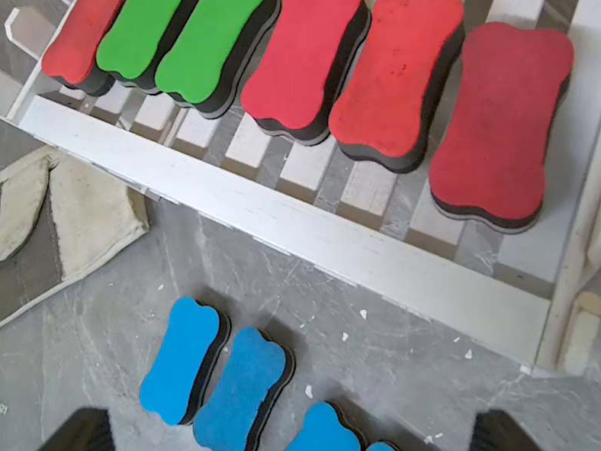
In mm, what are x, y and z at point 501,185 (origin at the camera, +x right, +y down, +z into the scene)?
(70, -14, 183)

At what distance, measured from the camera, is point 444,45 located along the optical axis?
200 millimetres

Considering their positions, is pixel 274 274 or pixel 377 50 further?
pixel 274 274

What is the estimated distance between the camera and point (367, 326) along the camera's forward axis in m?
0.340

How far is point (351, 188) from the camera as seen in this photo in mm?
220

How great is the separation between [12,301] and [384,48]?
0.373m

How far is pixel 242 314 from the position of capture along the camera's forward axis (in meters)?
0.370

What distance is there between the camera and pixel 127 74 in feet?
0.827

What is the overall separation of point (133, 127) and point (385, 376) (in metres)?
0.202

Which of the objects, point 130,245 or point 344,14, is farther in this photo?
point 130,245

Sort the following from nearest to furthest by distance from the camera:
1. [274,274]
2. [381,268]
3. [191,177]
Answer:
[381,268] → [191,177] → [274,274]

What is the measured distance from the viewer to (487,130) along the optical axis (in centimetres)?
18.8

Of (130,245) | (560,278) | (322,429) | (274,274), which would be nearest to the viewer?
(560,278)

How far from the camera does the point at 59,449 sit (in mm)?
85

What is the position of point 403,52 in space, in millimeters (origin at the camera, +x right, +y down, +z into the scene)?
(42, -66, 204)

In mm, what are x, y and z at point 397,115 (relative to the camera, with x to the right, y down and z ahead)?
(38, -41, 199)

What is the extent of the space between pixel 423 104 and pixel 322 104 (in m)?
0.041

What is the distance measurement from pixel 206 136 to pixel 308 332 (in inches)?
6.07

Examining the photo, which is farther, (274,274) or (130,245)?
(130,245)

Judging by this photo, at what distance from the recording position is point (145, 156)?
24.7 cm

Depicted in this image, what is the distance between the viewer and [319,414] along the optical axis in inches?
12.52

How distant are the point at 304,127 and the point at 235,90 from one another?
5.4 centimetres

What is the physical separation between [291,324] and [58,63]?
0.691ft
